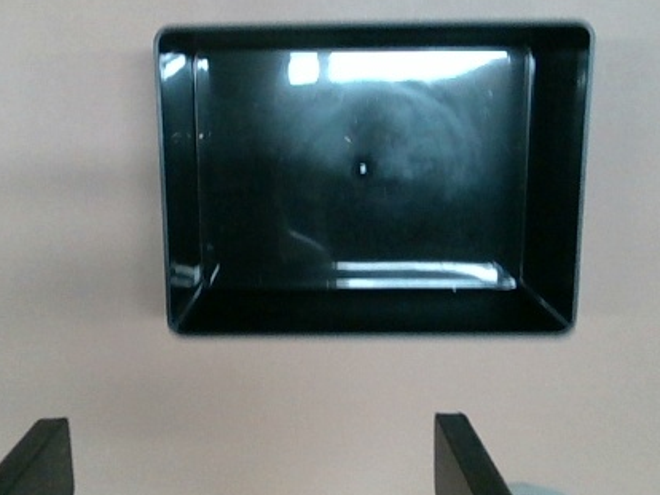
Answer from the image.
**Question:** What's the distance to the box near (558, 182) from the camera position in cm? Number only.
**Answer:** 51

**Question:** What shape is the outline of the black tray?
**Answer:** The black tray is a rectangle with rounded corners.

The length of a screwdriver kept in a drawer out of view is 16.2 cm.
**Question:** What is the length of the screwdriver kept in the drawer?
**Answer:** The screwdriver is 16.2 cm long.

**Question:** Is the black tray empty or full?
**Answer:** The black tray is empty.

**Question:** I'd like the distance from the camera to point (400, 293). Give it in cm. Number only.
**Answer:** 58

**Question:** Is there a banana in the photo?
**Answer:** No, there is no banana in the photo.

